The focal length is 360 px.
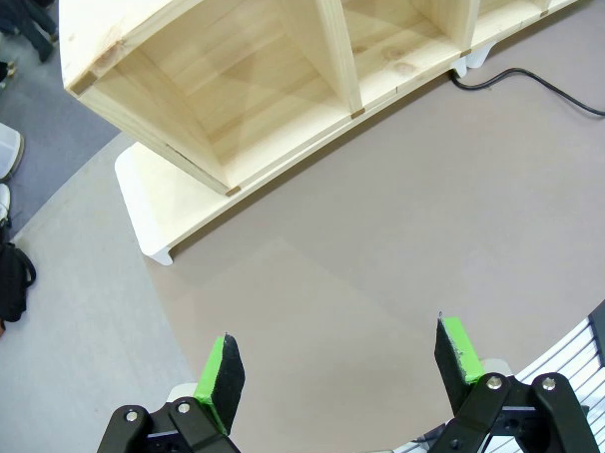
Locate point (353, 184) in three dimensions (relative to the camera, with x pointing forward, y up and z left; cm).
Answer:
(49.5, 5.9, -7.1)

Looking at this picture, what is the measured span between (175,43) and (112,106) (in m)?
0.219

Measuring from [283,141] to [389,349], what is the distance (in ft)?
0.991

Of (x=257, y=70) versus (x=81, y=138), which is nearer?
(x=257, y=70)

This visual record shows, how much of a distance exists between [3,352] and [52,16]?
266.0cm

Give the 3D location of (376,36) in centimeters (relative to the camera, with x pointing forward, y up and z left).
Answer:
(45.9, 27.0, -10.6)

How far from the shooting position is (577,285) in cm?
38.8

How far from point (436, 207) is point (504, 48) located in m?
0.310

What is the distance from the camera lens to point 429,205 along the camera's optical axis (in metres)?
0.464

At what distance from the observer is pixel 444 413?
401mm

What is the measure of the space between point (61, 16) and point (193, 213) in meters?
0.312

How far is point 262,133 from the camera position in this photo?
0.466m

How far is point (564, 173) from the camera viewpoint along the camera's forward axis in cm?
42.2

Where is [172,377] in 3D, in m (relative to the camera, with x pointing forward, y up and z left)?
(1.373, -0.639, 0.552)

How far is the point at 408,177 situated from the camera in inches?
18.84

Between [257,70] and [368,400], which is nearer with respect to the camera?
[368,400]

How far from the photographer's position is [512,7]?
41.8cm

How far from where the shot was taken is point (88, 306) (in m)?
1.543

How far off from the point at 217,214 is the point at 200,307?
144 millimetres

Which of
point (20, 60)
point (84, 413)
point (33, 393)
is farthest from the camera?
point (20, 60)

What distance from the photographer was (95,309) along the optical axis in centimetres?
153.1

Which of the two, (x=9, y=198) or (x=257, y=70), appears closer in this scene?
(x=257, y=70)

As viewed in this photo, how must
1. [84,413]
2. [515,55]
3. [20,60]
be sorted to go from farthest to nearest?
1. [20,60]
2. [84,413]
3. [515,55]
